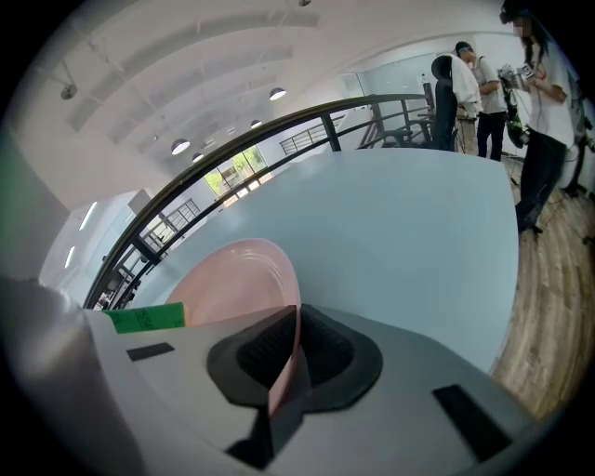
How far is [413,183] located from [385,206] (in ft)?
0.299

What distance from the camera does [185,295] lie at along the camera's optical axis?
180 millimetres

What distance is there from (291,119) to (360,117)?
298.9cm

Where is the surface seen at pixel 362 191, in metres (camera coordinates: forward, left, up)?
(0.255, -0.124, 0.088)

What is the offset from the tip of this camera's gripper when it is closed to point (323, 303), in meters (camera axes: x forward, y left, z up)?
(0.029, -0.032, -0.016)

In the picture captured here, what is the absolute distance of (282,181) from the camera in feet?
1.773

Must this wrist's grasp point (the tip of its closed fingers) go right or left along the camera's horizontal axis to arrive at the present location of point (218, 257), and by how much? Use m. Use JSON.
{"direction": "left", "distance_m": 0.119}

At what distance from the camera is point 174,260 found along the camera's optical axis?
0.443 metres

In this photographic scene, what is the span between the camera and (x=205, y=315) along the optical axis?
0.545 feet

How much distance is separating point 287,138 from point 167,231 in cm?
649.4

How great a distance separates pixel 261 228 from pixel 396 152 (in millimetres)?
445

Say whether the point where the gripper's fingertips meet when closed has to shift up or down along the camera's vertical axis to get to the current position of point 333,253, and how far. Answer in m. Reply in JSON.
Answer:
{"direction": "up", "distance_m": 0.032}

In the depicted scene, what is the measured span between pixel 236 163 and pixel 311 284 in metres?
6.946

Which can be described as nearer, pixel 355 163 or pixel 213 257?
pixel 213 257

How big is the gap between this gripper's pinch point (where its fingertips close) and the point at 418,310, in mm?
110

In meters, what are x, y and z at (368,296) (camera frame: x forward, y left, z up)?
(0.121, -0.067, -0.057)

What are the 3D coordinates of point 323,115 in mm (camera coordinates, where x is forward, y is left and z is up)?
(762, -163, 815)

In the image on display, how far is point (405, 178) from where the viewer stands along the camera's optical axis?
227mm

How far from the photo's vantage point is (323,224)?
0.229 m

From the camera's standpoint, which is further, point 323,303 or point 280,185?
point 280,185

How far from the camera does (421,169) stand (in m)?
0.226

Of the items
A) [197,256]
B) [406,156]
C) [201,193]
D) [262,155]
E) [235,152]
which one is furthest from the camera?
[262,155]

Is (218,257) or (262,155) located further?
(262,155)

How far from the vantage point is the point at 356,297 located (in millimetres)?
126

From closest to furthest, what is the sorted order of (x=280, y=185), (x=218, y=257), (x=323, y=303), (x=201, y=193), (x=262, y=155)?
(x=323, y=303)
(x=218, y=257)
(x=280, y=185)
(x=201, y=193)
(x=262, y=155)

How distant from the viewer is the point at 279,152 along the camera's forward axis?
6902 millimetres

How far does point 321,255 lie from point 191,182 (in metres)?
0.767
